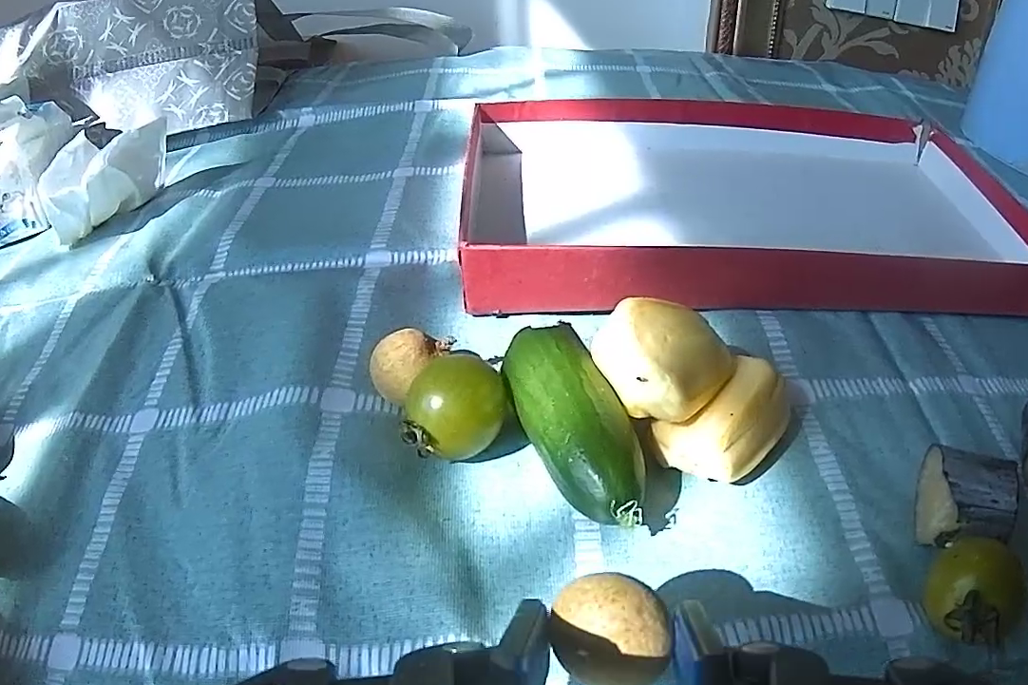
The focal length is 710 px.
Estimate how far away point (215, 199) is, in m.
0.367
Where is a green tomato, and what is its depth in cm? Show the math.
Pixel: (454, 404)
Endpoints: (445, 458), (467, 352)
Apparent span = √((467 − 445)² + (458 − 352)²) = 108 px
Actual span ≈ 3.6 cm
Depth = focal length × actual span ÷ apparent span = 710 × 3.6 ÷ 108 = 23.7 cm
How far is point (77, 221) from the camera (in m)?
0.322
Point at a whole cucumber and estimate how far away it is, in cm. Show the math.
Pixel: (576, 421)
Endpoints: (538, 452), (620, 403)
Apparent span = √((620 − 538)² + (452 − 403)²) = 96 px
Actual span ≈ 3.0 cm
Depth = focal length × actual span ÷ apparent span = 710 × 3.0 ÷ 96 = 22.2 cm
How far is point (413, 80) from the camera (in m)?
0.511
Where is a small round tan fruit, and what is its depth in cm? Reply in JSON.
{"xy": [613, 639], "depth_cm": 14.0}
